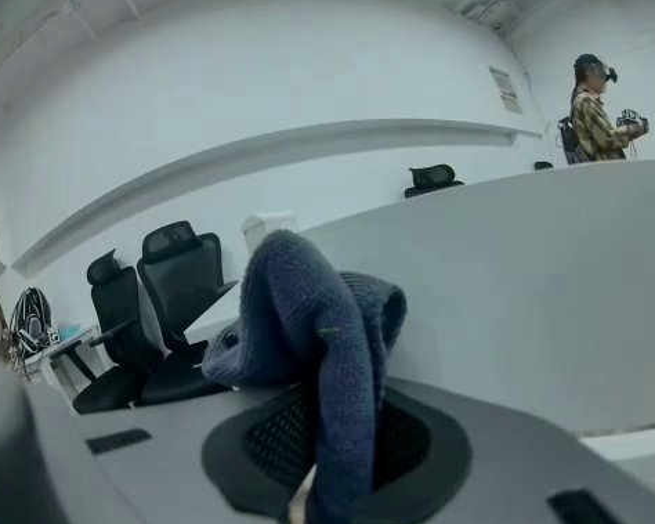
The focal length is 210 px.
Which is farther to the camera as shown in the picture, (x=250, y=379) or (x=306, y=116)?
(x=306, y=116)

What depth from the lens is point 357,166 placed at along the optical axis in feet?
4.364

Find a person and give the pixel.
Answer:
[594,108]

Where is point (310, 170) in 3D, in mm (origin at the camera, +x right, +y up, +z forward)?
(-115, 576, 1279)

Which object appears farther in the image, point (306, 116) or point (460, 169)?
point (460, 169)

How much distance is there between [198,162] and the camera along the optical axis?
3.665ft

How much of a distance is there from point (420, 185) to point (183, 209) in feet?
4.890

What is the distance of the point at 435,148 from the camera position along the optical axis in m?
1.428

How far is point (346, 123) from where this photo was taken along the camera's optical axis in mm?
1175

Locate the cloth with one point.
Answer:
(322, 335)

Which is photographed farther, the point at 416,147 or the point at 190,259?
the point at 416,147

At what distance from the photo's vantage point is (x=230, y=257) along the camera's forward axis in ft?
4.096

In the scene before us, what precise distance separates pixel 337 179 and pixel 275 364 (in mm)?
1374

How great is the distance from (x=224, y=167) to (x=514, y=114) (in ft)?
9.055

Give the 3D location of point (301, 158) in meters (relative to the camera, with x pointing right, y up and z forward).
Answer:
(-0.169, 0.654, 1.261)

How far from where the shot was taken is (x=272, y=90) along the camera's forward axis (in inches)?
41.70

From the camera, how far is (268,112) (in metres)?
1.070

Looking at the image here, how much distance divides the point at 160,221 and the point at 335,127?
1223mm

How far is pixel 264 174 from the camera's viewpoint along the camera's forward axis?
1.233 m
